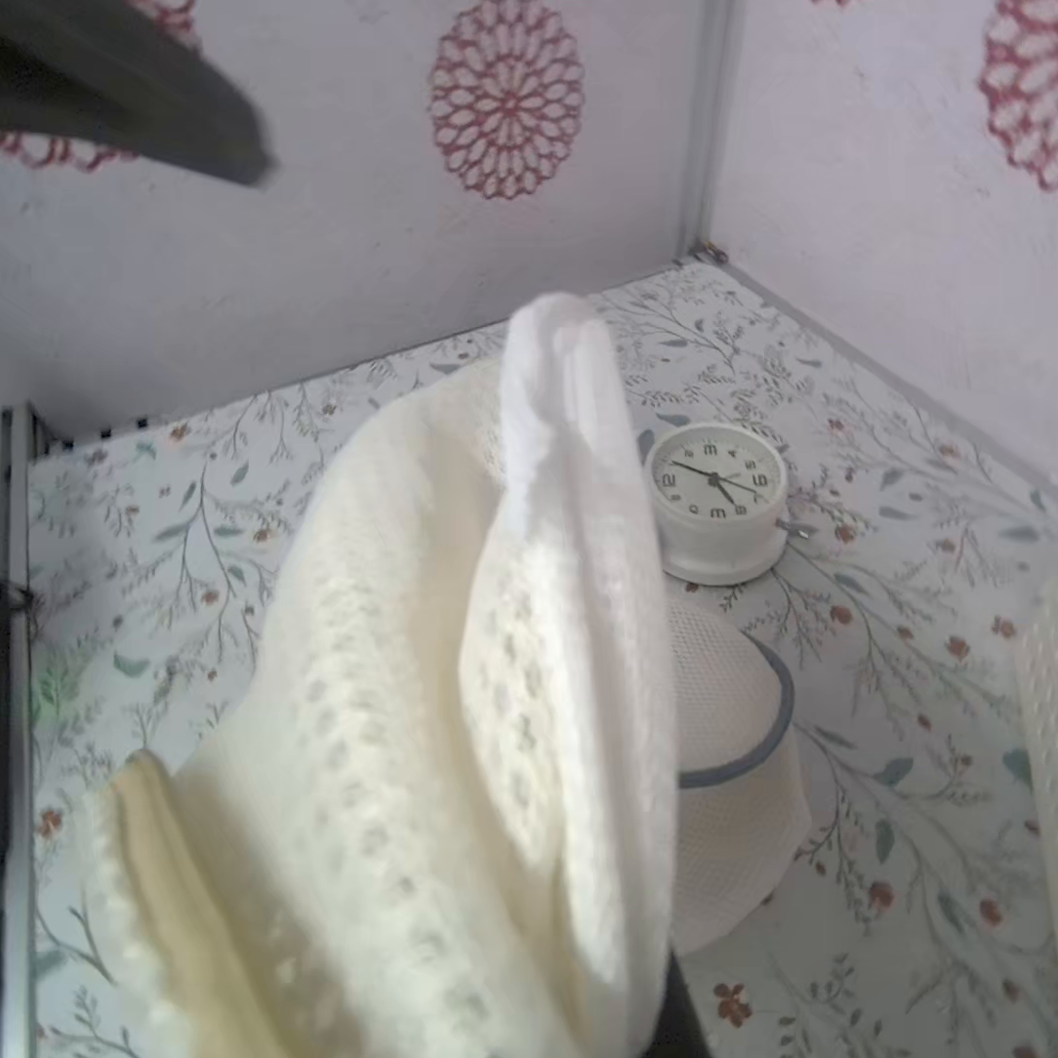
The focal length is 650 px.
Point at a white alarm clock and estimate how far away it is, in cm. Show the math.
Pixel: (712, 467)
Edge pixels: (708, 423), (735, 583)
Span in the image = √((735 - 708)² + (583 - 423)²) = 162 px
True span ≈ 11.9 cm
Depth = focal length · true span / span in the image = 650 · 11.9 / 162 = 47.7 cm
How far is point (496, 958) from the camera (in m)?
0.062
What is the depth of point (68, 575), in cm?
46.6
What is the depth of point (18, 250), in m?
0.526
